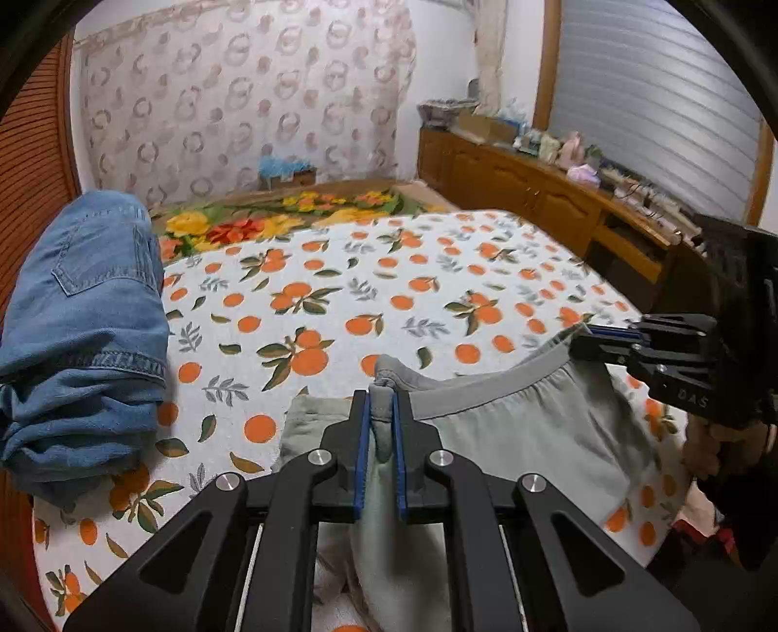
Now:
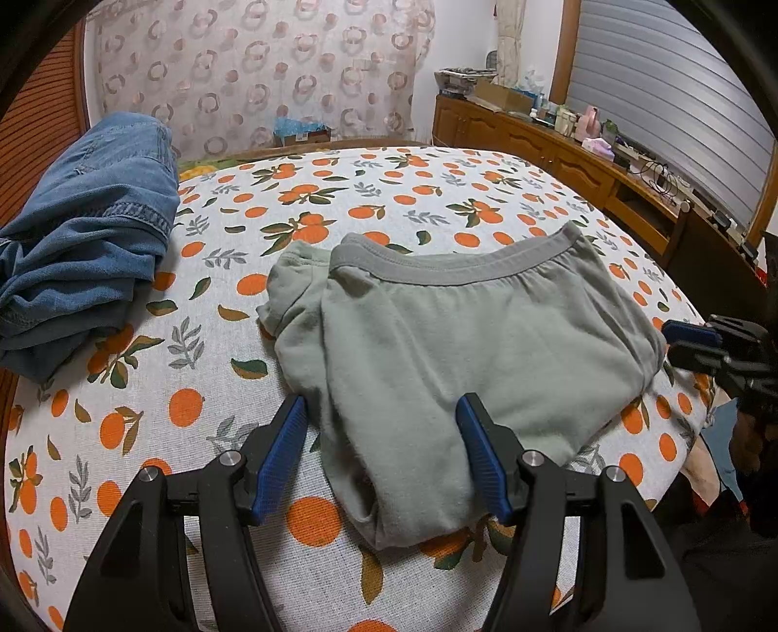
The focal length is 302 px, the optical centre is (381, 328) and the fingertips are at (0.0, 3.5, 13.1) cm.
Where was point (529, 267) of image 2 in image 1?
[533, 382]
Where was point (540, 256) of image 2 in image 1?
[542, 371]
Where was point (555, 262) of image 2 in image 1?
[557, 374]
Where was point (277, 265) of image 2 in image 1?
[285, 426]
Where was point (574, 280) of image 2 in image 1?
[574, 391]
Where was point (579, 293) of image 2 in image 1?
[578, 405]
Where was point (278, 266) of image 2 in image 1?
[287, 429]
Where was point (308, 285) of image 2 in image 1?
[317, 447]
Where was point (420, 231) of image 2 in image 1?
[420, 348]
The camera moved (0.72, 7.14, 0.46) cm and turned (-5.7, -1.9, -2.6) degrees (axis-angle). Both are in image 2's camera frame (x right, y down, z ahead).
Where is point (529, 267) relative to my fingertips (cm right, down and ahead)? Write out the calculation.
Same point in image 1: (533, 382)
Lens distortion: too large to triangulate
Estimated depth ≈ 17.3 cm
Right of the camera ≈ 9.4 cm
Down from the camera ≈ -3.9 cm
Offset = (right, down, depth) - fingertips = (9.4, -3.9, 17.3) - (0.0, 3.5, 13.1) = (9.4, -7.4, 4.2) cm
Would the fingertips close on that exact spot? no
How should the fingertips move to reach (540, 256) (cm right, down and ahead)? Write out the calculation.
Same point in image 1: (542, 371)
Lens distortion: too large to triangulate
Estimated depth ≈ 17.6 cm
Right of the camera ≈ 10.5 cm
Down from the camera ≈ -4.7 cm
Offset = (right, down, depth) - fingertips = (10.5, -4.7, 17.6) - (0.0, 3.5, 13.1) = (10.5, -8.2, 4.5) cm
Would the fingertips close on that exact spot? no
